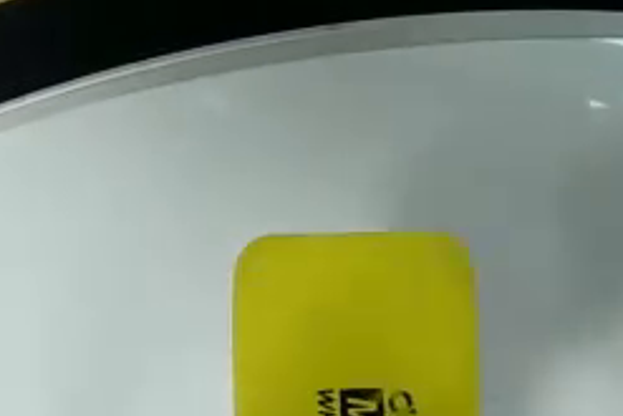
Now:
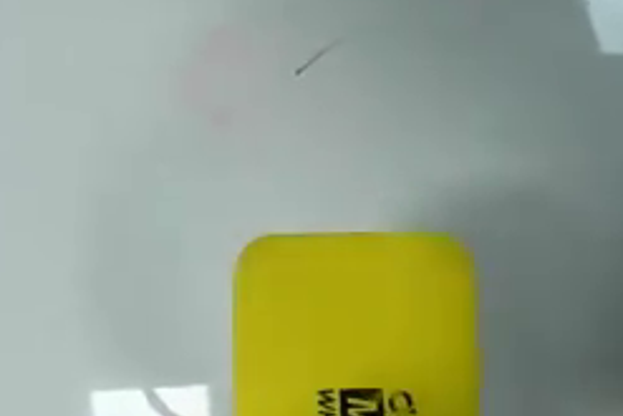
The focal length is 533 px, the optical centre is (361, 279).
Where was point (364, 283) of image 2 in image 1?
moved
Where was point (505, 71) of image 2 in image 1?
out of view
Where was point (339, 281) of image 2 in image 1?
moved
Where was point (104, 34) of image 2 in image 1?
out of view
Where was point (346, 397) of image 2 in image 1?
moved
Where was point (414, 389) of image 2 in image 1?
moved
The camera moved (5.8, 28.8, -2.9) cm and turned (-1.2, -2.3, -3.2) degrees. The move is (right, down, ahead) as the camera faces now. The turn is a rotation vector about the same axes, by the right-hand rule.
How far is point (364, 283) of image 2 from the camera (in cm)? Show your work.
Match in image 1: it moved, so can't triangulate
Depth by eye ≈ 9.8 cm
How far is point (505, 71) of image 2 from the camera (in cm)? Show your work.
Match in image 1: out of view, so can't triangulate
Depth by eye ≈ 21.0 cm
